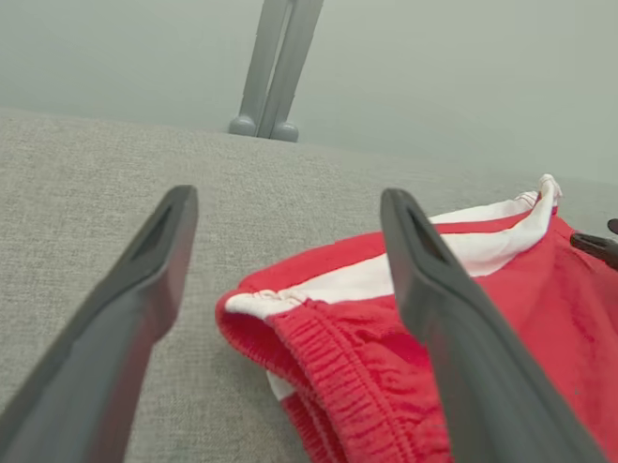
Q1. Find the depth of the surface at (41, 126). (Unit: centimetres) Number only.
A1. 29.9

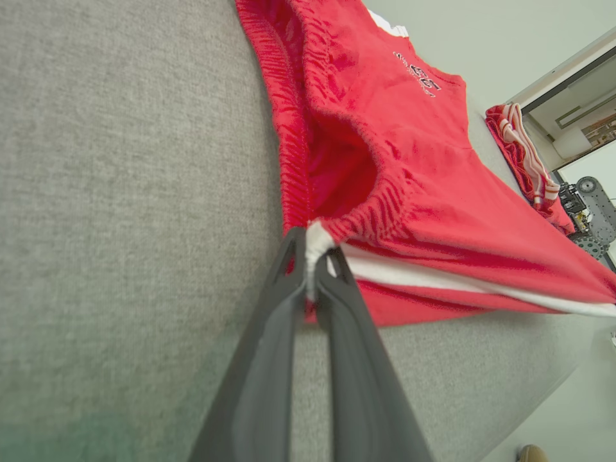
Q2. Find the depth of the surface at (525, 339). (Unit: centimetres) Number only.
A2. 25.7

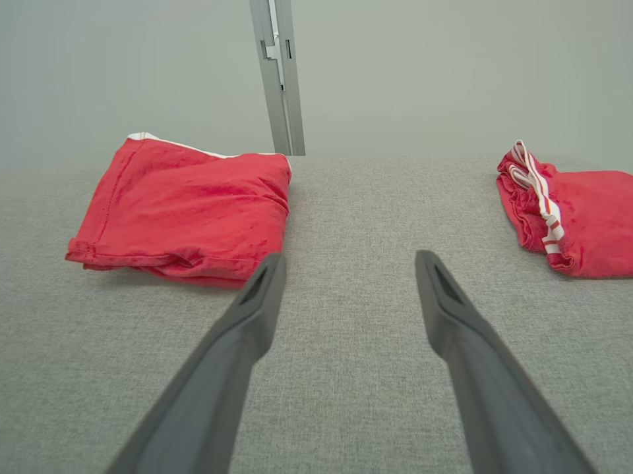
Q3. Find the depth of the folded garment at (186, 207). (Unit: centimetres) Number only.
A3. 27.8

